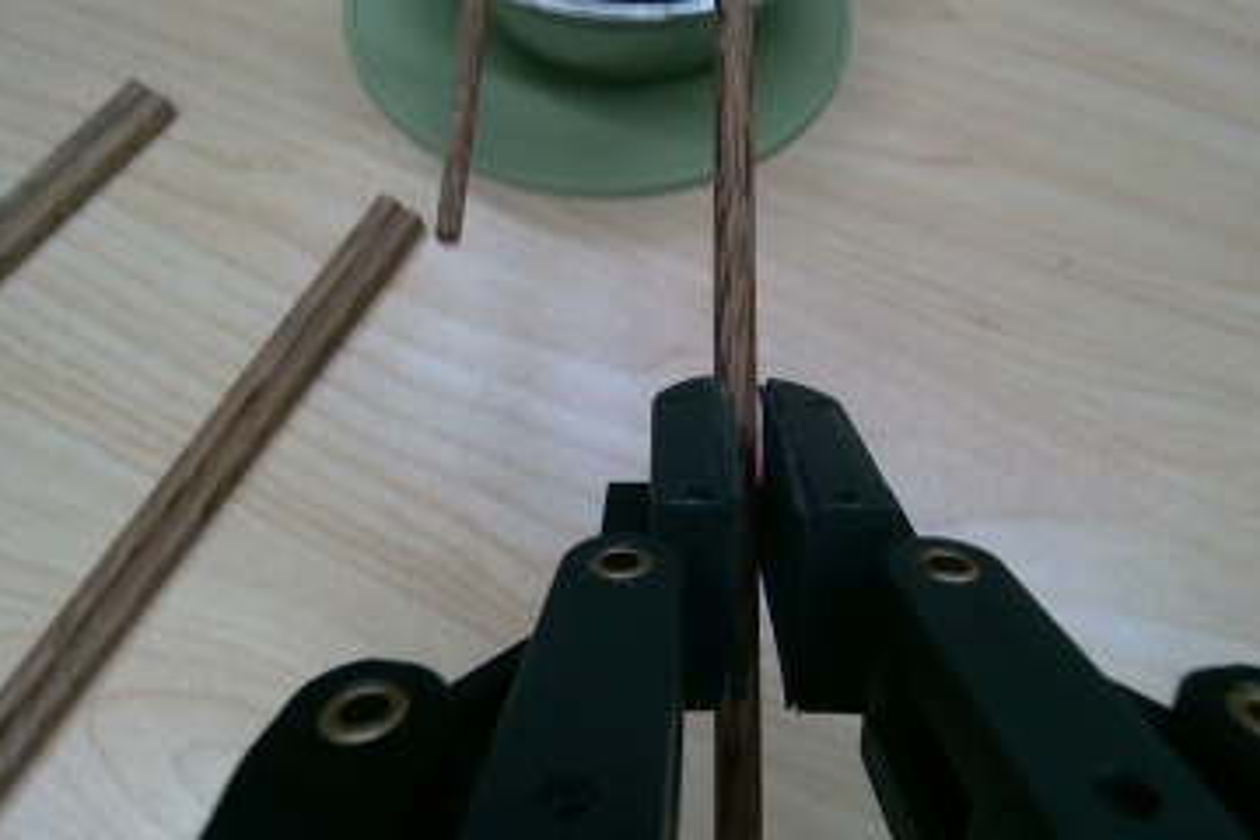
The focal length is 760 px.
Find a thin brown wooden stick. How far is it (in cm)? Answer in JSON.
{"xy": [1, 743], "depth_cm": 14.7}
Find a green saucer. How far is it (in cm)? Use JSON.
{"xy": [579, 134], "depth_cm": 21.8}
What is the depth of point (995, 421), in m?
0.192
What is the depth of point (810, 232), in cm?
21.4
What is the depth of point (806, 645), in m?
0.078
